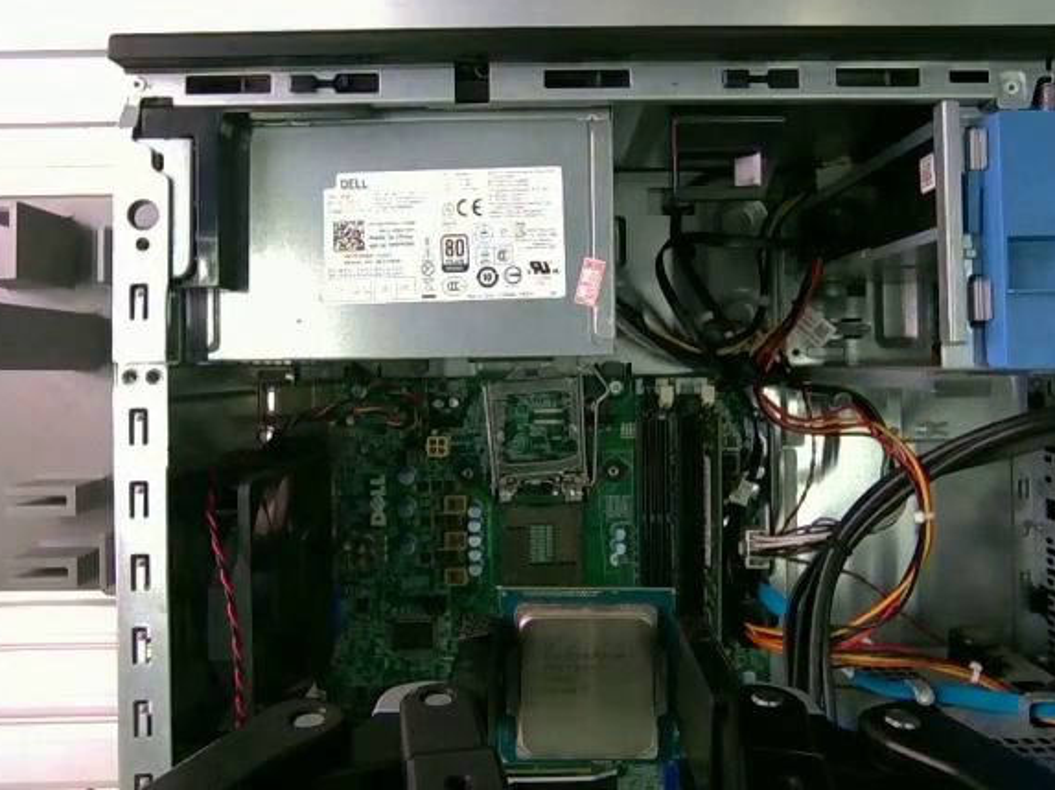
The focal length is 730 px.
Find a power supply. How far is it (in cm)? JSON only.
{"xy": [420, 238], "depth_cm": 23.5}
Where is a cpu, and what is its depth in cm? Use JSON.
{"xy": [586, 682], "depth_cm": 15.0}
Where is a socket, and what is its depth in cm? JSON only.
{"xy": [544, 544], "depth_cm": 37.4}
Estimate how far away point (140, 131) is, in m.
0.22
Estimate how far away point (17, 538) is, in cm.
38.3
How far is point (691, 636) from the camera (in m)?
0.14
